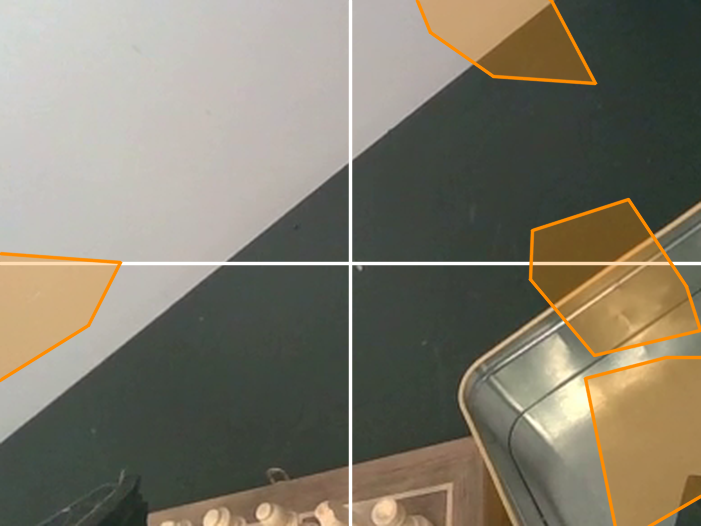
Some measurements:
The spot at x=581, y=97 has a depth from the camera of 50.7cm.
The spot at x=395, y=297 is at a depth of 49.2cm.
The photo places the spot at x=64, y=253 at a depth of 67.3cm.
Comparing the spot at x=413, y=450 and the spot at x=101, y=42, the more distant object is the spot at x=101, y=42.
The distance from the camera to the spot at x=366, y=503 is 36.2cm.
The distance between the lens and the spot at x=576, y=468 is 33.2cm.
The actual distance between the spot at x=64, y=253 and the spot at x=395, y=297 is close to 35.0cm.
